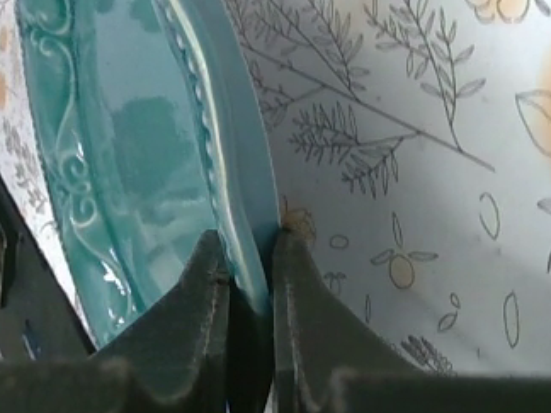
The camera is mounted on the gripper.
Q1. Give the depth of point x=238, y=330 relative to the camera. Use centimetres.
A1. The z-distance from the camera to point x=238, y=330 is 11.5 centimeters.

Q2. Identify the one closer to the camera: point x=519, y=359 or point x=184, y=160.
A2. Of point x=184, y=160 and point x=519, y=359, the one nearer the lens is point x=519, y=359.

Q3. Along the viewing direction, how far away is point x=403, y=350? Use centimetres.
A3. Along the camera's viewing axis, point x=403, y=350 is 18.8 centimeters out.

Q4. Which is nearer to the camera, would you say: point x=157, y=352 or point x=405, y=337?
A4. Of point x=157, y=352 and point x=405, y=337, the shallower in depth is point x=157, y=352.

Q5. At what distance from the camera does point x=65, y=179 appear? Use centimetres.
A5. The camera sees point x=65, y=179 at a depth of 26.8 centimeters.

